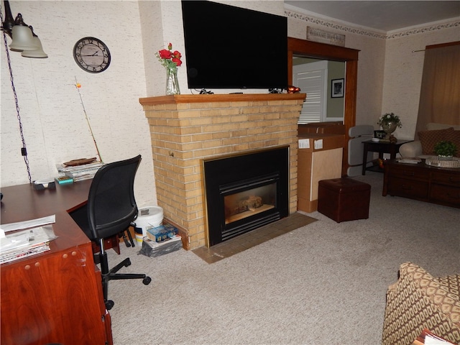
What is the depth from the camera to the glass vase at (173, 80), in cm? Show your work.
Edges: (172, 68), (173, 95)
Physical size across the line of sight: about 23.4 cm
Size in pixels = sqrt((173 - 172)^2 + (95 - 68)^2) = 27 px
Focal length: about 300 px
Depth = focal length * physical size / size in pixels = 300 * 23.4 / 27 = 260.0 cm
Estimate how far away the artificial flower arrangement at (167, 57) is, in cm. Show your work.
Edges: (163, 48), (177, 68)
Physical size across the line of sight: about 21.2 cm
Size in pixels = sqrt((177 - 163)^2 + (68 - 48)^2) = 24 px
Depth = focal length * physical size / size in pixels = 300 * 21.2 / 24 = 265.0 cm
